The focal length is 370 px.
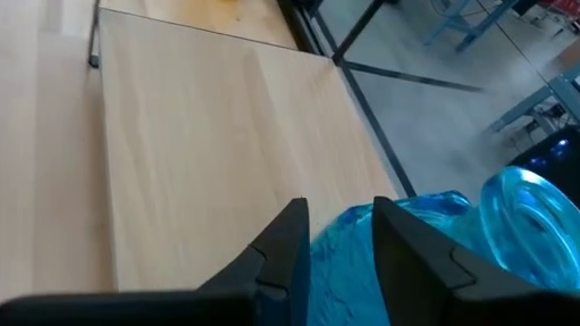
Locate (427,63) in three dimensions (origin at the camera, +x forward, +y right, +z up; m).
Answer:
(2.712, 1.027, 0.747)

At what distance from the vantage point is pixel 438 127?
7.283ft

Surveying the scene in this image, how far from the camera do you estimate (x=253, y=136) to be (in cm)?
24.0

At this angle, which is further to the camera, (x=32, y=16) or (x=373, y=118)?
(x=373, y=118)

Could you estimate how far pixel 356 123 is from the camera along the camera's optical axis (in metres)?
0.31

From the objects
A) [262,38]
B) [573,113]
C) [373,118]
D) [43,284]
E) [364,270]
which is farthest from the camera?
[573,113]

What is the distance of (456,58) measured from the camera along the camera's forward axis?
10.050 feet

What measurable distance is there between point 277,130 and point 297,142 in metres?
0.02

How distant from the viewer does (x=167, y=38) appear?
0.830 ft

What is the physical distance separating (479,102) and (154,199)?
9.951 ft

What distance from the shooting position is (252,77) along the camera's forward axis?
272mm

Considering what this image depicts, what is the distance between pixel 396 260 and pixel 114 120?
171 mm

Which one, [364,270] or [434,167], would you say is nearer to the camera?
[364,270]

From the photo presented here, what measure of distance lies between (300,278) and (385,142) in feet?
6.08

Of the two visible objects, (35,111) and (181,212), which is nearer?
(181,212)

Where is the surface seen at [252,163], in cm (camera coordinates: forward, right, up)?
(22.8, -2.3, 0.0)

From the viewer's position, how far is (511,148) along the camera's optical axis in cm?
257.9

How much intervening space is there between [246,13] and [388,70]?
2.08 metres

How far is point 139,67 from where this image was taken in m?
0.23

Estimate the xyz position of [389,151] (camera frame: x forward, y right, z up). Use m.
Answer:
(1.836, 0.501, 0.058)

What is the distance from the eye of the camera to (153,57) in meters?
0.24

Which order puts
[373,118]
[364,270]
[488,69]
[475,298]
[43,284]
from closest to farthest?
[475,298]
[364,270]
[43,284]
[373,118]
[488,69]
